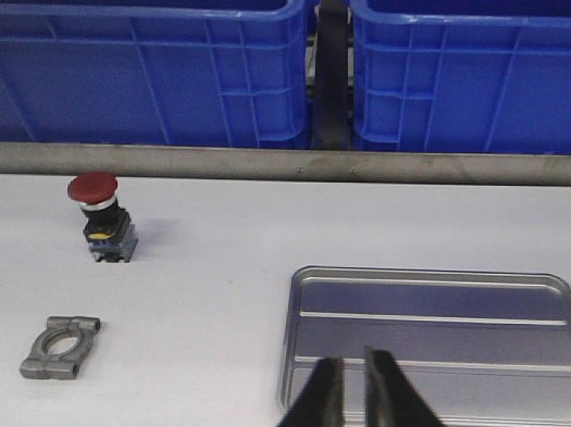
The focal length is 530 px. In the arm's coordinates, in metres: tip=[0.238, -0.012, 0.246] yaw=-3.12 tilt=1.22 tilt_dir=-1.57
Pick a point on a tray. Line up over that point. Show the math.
Tray: at (494, 348)
Spot straight below the gripper: below the image
Offset right in the image: about 0.118 m
Offset up in the image: about 0.197 m
Image right, in the arm's axes = (cos(yaw), sin(yaw)) = (cos(-3.12), sin(-3.12)) = (-1.000, -0.022)
Image up, in the arm's axes = (-sin(yaw), cos(yaw)) = (0.022, -1.000)
Move = offset right * image right + offset up * image up = 0.118 * (-1.000, -0.022) + 0.197 * (0.022, -1.000) = (-0.114, -0.200) m
Target = tip + move = (0.238, -0.012) + (-0.114, -0.200) = (0.124, -0.212) m
Distance to move = sqrt((-0.114)^2 + (-0.200)^2) = 0.230 m
Lined up to begin with (within 0.02 m)? 0.230 >= 0.02, so no
